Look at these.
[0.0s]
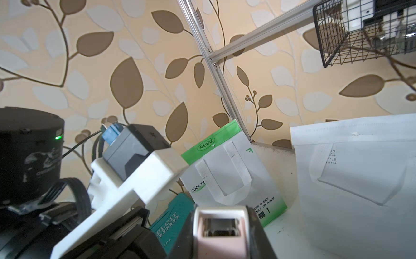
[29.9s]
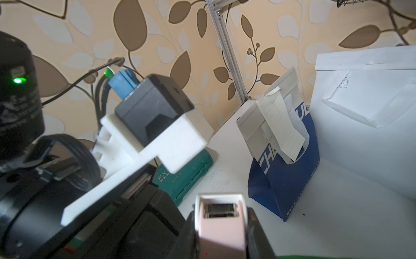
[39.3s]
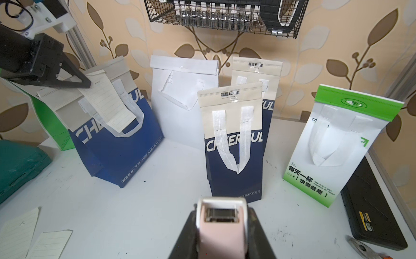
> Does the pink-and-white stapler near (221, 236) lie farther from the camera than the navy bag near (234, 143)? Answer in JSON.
{"value": false}
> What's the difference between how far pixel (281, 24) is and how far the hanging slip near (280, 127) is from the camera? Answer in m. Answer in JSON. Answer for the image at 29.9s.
{"value_m": 0.202}
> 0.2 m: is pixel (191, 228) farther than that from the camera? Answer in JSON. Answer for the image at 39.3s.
{"value": false}
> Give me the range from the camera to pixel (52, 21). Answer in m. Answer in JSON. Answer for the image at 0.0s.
{"value_m": 0.448}
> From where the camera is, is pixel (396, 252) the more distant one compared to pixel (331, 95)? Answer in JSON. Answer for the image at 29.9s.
{"value": false}
